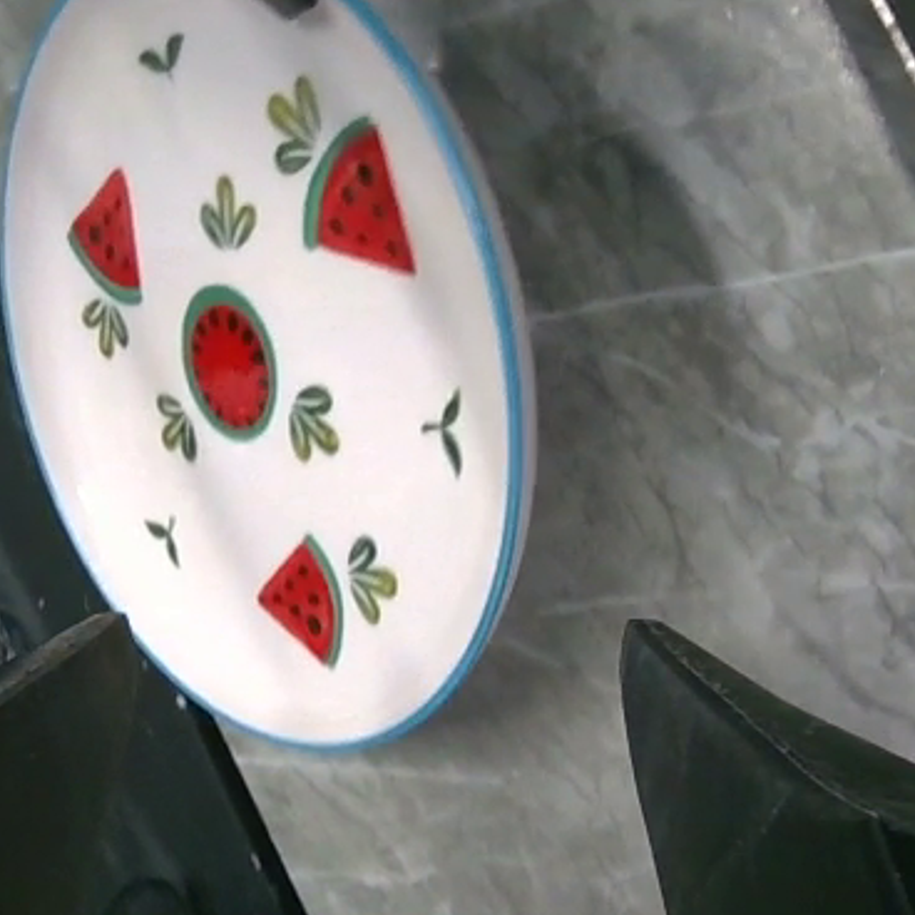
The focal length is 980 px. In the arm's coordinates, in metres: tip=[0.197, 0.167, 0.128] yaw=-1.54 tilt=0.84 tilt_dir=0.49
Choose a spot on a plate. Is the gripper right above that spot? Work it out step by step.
Plate: pixel (264, 351)
Where the gripper would land: (514, 571)
Gap right in the picture ≈ -0.079 m
Gap up in the picture ≈ 0.045 m
Picture right, in the arm's axes = (cos(yaw), sin(yaw)) = (cos(-1.54), sin(-1.54)) = (0.031, -1.000)
Picture up, in the arm's axes = (-sin(yaw), cos(yaw)) = (1.000, 0.031)
Move = gap right * picture right + gap up * picture up = -0.079 * (0.031, -1.000) + 0.045 * (1.000, 0.031) = (0.043, 0.080) m
New position = tip + move = (0.197, 0.167) + (0.043, 0.080) = (0.240, 0.247) m
Distance to move = sqrt(0.043^2 + 0.080^2) = 0.091 m
Lined up (within 0.02 m)? 0.091 >= 0.02, so no
